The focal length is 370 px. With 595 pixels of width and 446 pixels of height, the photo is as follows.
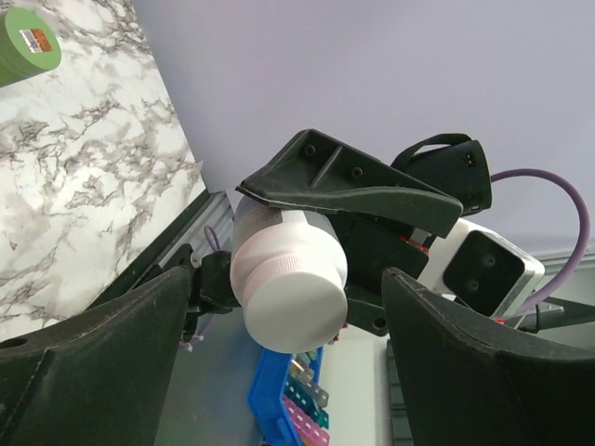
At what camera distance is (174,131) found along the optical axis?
2.268 ft

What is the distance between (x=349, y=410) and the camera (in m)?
2.489

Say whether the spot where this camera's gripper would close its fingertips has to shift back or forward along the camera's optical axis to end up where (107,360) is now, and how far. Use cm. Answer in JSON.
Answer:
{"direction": "back", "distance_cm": 6.4}

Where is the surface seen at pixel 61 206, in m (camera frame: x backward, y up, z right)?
(-0.429, 0.025, -0.284)

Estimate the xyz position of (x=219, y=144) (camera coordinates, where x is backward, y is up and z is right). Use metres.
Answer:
(-0.776, 0.177, -0.171)

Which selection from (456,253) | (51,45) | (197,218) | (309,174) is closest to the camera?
(309,174)

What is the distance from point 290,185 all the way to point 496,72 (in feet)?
2.096

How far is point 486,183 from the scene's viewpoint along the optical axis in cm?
26.6

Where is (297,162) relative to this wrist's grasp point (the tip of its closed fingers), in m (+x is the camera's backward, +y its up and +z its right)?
(-0.050, 0.054, 0.005)

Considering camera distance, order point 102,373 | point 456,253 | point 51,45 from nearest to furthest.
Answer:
point 102,373 < point 456,253 < point 51,45

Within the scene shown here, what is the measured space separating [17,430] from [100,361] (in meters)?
0.021

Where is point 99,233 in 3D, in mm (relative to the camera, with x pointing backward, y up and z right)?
(-478, -8, -265)

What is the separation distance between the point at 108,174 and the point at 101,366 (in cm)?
49.4

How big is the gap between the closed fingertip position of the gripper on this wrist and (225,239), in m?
0.689

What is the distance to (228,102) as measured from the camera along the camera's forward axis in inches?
28.68

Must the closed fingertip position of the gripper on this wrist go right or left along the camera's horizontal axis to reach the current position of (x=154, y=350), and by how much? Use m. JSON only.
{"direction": "left", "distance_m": 0.039}

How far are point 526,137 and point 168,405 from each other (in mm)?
777

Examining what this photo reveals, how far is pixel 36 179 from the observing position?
40.4cm

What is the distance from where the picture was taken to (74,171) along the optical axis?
1.493ft

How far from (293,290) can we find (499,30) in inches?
26.69

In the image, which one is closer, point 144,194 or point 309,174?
point 309,174

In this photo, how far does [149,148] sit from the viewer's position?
607 millimetres

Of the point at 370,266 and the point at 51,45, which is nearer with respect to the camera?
the point at 370,266

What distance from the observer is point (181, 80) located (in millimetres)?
718

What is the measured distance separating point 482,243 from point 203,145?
674 mm

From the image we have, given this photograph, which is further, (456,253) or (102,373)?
(456,253)

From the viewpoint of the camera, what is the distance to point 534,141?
2.234ft
